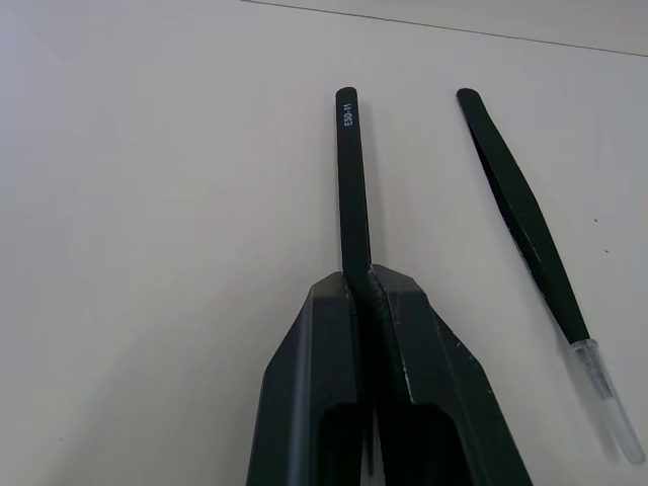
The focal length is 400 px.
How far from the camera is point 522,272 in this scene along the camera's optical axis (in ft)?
0.33

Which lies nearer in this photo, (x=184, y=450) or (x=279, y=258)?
(x=184, y=450)

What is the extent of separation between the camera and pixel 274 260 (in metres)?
0.10

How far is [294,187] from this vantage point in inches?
4.65

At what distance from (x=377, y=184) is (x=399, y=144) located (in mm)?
20

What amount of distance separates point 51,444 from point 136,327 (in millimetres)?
27

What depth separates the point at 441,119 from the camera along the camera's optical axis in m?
0.14

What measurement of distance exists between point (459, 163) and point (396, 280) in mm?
57

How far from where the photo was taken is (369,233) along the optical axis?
10.8 cm

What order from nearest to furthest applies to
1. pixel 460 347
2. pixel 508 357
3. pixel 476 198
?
pixel 460 347
pixel 508 357
pixel 476 198

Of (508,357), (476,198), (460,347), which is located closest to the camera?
(460,347)

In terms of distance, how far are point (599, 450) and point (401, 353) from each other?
50mm

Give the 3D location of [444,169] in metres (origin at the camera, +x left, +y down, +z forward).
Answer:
(-0.037, -0.022, 0.122)

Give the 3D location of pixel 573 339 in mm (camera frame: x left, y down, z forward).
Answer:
(-57, 22, 90)

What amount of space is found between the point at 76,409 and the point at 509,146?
13.8 cm

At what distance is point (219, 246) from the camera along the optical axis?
0.349ft

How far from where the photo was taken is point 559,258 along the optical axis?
0.329 ft

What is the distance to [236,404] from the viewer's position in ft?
0.27

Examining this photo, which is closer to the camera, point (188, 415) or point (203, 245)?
point (188, 415)

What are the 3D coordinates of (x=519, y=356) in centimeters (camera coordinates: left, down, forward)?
(-4.4, 2.6, 8.8)

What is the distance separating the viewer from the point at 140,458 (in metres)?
0.08

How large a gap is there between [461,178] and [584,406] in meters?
0.07
